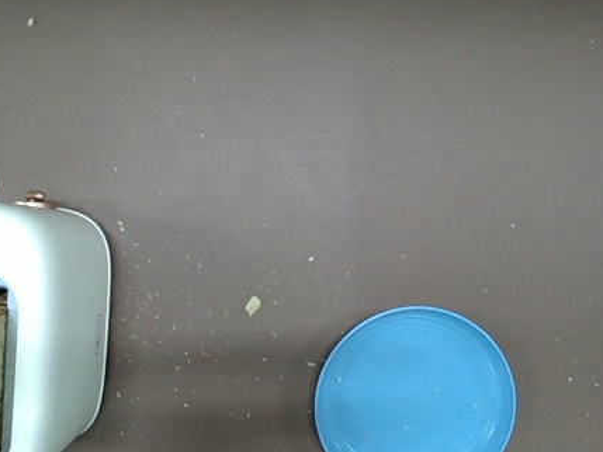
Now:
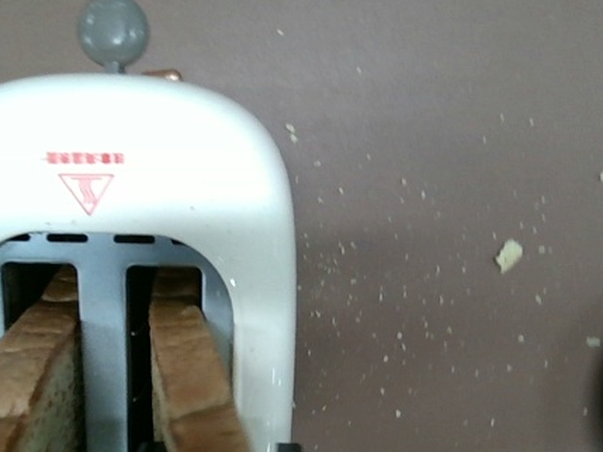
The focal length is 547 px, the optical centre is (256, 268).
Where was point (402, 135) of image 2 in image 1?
[186, 230]
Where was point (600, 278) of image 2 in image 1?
[313, 323]
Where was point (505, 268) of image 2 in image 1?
[251, 313]
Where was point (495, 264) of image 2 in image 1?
[245, 310]
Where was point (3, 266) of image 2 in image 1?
out of view
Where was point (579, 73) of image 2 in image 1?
[292, 198]
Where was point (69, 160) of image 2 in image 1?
out of view
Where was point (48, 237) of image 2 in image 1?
out of view
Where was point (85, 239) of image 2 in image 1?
out of view
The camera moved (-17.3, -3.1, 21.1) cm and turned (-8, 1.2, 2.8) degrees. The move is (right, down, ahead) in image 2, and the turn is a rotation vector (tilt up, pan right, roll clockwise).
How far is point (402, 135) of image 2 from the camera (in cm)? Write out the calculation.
Same point in image 1: (186, 230)
Lens distortion: small
Without the rotation = (186, 230) rotated by (8, -1.2, -2.8) degrees = (169, 156)
Shift in x = 169 - 402 = -233 px
Pixels from centre = 169 - 256 = -87 px
Depth = (focal length * move right - pixels from centre * move ahead) / shift = (547 * (-17.3) - (-87) * 21.1) / (-233) = (-9463.1 - (-1835.7)) / (-233) = -7627.4 / (-233) = 32.7 cm
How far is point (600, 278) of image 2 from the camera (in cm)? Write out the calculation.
Same point in image 1: (313, 323)
Lens distortion: small
Without the rotation = (313, 323) rotated by (8, -1.2, -2.8) degrees = (302, 244)
Shift in x = 302 - 600 = -298 px
Pixels from centre = 302 - 256 = 46 px
Depth = (focal length * move right - pixels from centre * move ahead) / shift = (547 * (-17.3) - 46 * 21.1) / (-298) = (-9463.1 - 970.6) / (-298) = -10433.7 / (-298) = 35.0 cm
